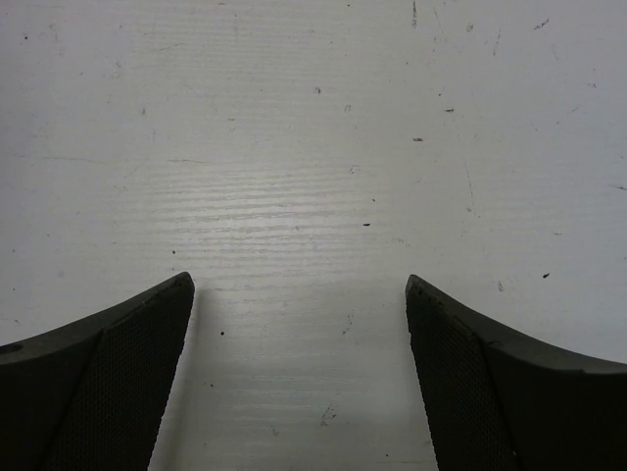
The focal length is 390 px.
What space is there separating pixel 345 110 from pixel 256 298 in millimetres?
95

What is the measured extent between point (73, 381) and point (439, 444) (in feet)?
0.32

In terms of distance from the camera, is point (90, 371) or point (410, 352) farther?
point (410, 352)

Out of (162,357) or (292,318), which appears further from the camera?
(292,318)

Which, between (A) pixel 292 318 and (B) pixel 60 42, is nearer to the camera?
(A) pixel 292 318

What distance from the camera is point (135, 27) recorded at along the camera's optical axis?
18.6cm

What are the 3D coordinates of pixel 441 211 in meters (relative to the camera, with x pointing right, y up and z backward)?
(0.056, 0.013, -0.168)

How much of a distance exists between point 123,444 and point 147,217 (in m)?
0.10

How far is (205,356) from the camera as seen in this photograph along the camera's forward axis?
0.15 metres

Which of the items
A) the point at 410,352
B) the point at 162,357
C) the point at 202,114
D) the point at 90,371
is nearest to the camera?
the point at 90,371

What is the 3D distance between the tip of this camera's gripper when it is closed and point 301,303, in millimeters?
13

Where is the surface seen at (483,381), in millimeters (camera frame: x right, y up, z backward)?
(37, -30, -82)

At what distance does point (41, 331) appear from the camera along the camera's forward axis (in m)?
0.15

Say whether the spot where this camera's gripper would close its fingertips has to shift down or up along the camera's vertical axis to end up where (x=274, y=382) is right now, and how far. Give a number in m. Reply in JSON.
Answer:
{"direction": "down", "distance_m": 0.039}

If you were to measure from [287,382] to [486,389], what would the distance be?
88 mm

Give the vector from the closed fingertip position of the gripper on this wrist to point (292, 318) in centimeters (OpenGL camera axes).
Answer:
(-0.2, -1.5, -0.8)

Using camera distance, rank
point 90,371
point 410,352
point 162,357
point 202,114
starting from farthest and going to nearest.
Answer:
point 202,114, point 410,352, point 162,357, point 90,371

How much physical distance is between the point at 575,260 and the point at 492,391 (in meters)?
0.12

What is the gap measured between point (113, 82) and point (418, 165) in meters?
0.15

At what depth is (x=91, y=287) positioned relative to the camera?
6.23 inches

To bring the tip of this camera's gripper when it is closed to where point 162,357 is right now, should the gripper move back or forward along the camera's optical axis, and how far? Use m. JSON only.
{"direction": "back", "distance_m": 0.029}

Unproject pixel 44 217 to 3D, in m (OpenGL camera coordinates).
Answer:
(-0.117, 0.010, -0.164)

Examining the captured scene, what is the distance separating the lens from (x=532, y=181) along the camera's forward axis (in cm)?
17.2

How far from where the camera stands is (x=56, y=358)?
7.2 cm

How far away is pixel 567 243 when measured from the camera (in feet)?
0.55

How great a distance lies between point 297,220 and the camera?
166 millimetres

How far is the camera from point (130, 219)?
0.17 meters
